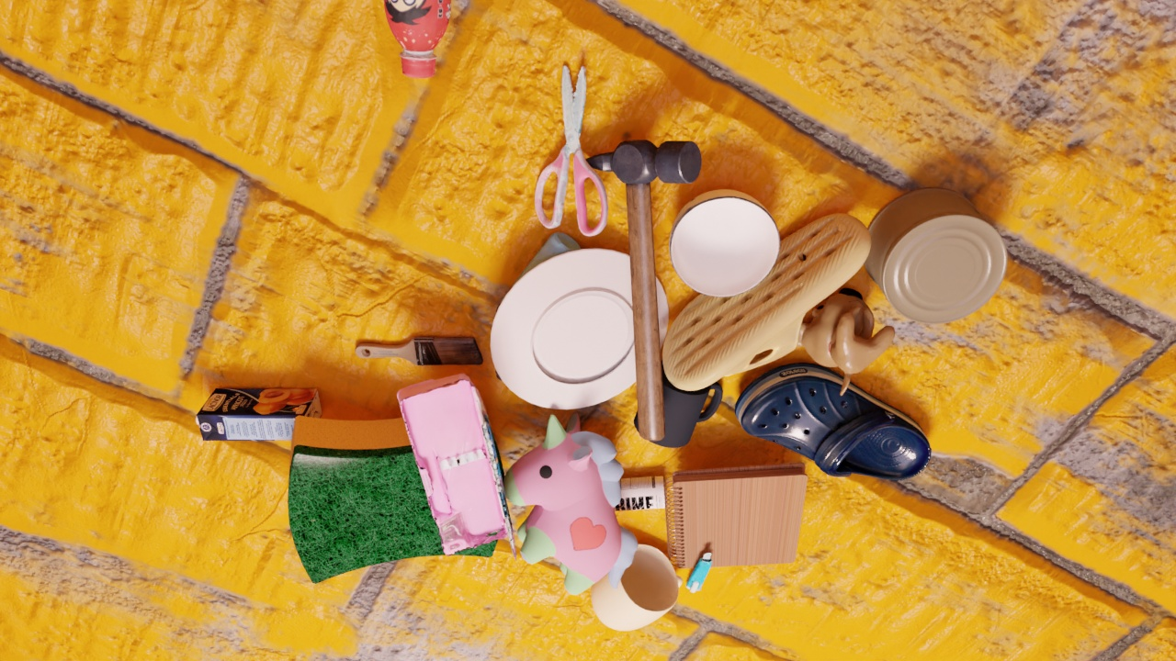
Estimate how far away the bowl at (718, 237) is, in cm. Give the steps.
Edges: (669, 242), (780, 242)
True size ≈ 11.7 cm
Size in pixels = 780 - 669 = 111 px
Focal length ≈ 840 px
Distance = focal length × true size / size in pixels = 840 × 11.7 / 111 = 88.5 cm
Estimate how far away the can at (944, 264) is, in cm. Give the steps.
Edges: (865, 261), (1006, 260)
True size ≈ 14.9 cm
Size in pixels = √((1006 - 865)² + (261 - 260)²) = 141 px
Distance = focal length × true size / size in pixels = 840 × 14.9 / 141 = 88.8 cm
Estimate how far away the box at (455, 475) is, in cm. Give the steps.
Edges: (434, 379), (484, 544)
True size ≈ 19.0 cm
Size in pixels = √((484 - 434)² + (544 - 379)²) = 172 px
Distance = focal length × true size / size in pixels = 840 × 19.0 / 172 = 92.8 cm
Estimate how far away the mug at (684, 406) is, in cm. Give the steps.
Edges: (664, 374), (654, 443)
True size ≈ 8.3 cm
Size in pixels = √((664 - 654)² + (443 - 374)²) = 70 px
Distance = focal length × true size / size in pixels = 840 × 8.3 / 70 = 99.6 cm
